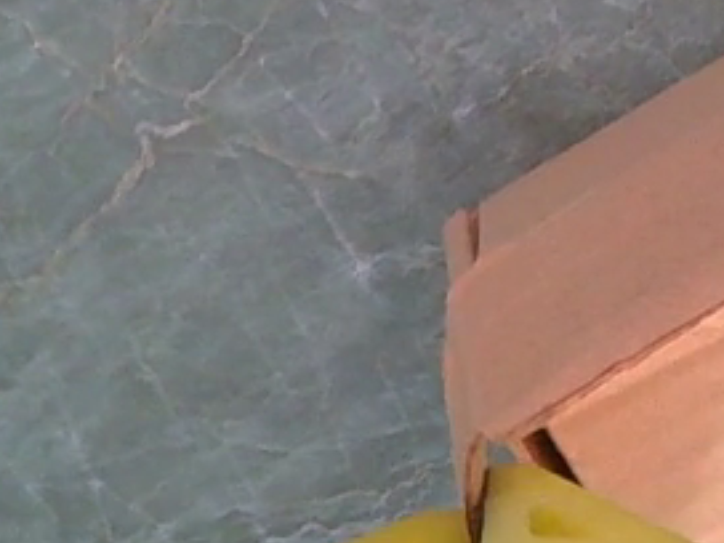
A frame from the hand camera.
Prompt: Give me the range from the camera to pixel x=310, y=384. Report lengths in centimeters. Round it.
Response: about 23 cm

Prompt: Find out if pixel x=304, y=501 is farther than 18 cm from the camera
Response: yes

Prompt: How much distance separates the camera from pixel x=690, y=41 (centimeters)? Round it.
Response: about 21 cm

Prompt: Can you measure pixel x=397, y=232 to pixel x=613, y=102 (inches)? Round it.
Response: about 2 in

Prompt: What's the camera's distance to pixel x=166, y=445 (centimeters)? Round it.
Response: about 23 cm

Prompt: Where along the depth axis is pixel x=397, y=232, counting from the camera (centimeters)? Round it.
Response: about 22 cm

